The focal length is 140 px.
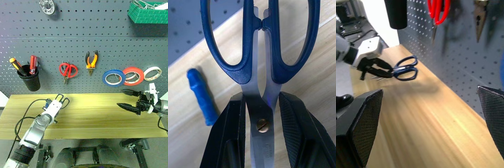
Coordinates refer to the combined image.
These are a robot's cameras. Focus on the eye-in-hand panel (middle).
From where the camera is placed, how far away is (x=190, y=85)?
19.2 cm

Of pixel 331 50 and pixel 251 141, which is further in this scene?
pixel 331 50

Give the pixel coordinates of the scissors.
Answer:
(260, 52)

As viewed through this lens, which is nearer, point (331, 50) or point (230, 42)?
point (331, 50)

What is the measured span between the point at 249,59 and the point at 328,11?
147mm

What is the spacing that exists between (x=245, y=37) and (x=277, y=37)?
0.064ft

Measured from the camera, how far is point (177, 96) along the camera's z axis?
0.740 ft

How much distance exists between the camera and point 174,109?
0.22 meters

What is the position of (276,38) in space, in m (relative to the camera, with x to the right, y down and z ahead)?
(0.015, -0.028, 0.084)

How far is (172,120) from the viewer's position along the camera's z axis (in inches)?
8.67

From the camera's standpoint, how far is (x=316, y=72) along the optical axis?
163 mm

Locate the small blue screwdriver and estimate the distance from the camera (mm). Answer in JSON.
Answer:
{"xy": [203, 101], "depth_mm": 184}

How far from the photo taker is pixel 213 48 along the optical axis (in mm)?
84

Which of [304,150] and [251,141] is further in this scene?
[251,141]

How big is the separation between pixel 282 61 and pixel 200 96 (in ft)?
0.45

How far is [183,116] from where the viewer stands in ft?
0.70

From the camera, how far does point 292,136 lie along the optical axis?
0.07 meters

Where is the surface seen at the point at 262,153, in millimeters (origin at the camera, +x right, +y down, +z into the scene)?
(7, 50, 97)

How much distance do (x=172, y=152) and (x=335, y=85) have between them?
0.25 m
